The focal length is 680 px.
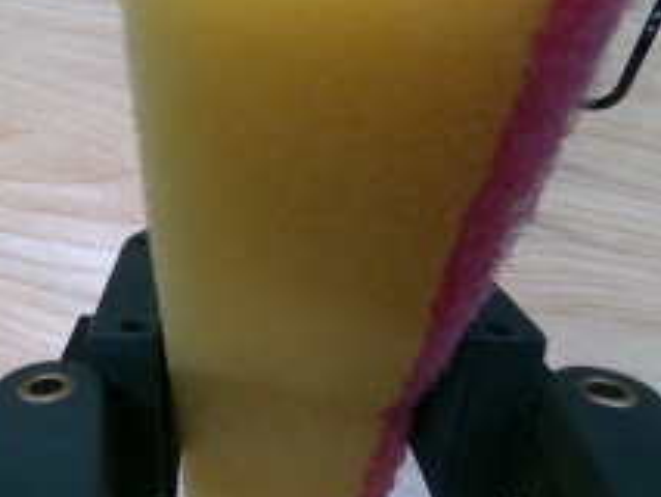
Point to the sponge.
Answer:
(336, 197)

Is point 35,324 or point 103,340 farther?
point 35,324

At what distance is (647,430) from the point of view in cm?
6.9

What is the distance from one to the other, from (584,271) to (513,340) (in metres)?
0.130

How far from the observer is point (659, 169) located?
225 millimetres

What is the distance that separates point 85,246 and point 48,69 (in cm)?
10.1

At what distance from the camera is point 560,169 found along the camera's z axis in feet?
0.736

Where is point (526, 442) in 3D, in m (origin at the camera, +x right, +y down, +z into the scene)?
(0.021, 0.022, 0.078)

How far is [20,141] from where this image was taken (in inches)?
9.05

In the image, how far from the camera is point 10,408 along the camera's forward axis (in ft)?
0.204

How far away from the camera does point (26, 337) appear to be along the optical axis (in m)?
0.177

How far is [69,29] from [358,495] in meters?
0.256

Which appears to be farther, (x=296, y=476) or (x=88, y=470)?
(x=296, y=476)

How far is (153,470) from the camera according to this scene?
7.5cm

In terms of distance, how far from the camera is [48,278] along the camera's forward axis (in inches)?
7.48

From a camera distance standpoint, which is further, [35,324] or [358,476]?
[35,324]

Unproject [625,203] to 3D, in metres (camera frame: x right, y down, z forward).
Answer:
(0.086, -0.013, 0.215)

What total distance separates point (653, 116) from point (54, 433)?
0.232 m
